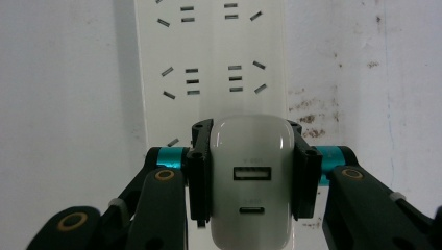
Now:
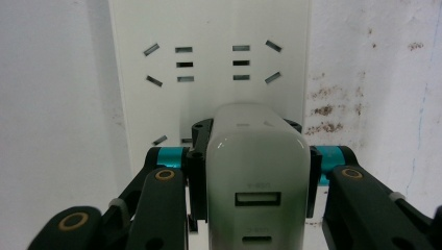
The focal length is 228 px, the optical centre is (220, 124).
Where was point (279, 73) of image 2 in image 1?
[265, 85]
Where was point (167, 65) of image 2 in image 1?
[179, 82]
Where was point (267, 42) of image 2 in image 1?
[254, 62]
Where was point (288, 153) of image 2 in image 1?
[272, 134]
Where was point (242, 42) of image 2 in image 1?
[235, 63]
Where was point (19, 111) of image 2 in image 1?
[55, 130]
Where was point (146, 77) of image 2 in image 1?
[163, 92]
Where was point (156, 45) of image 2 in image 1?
[171, 68]
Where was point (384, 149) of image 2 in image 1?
[364, 150]
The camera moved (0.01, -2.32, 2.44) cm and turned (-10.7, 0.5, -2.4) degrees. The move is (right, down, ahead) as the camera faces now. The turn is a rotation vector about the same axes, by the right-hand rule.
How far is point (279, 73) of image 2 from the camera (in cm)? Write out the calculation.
In image 1: (265, 85)
Lens distortion: small
With the camera's turn undone = (265, 85) rotated by (10.7, -0.5, 2.4) degrees = (268, 41)
Disparity in y = 41 − 73 = -32 px
Pixels from centre = 41 − 124 = -83 px
Depth = (focal length × move down − pixels from centre × move ahead) / disparity = (228 × (-2.32) − (-83) × 2.44) / (-32) = (-528.96 − (-202.52)) / (-32) = -326.44 / (-32) = 10.2 cm
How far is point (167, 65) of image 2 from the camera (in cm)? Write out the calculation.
In image 1: (179, 82)
Lens distortion: small
With the camera's turn undone = (179, 82) rotated by (10.7, -0.5, 2.4) degrees = (177, 34)
Disparity in y = 34 − 65 = -31 px
Pixels from centre = 34 − 124 = -90 px
Depth = (focal length × move down − pixels from centre × move ahead) / disparity = (228 × (-2.32) − (-90) × 2.44) / (-31) = (-528.96 − (-219.6)) / (-31) = -309.36 / (-31) = 10.0 cm
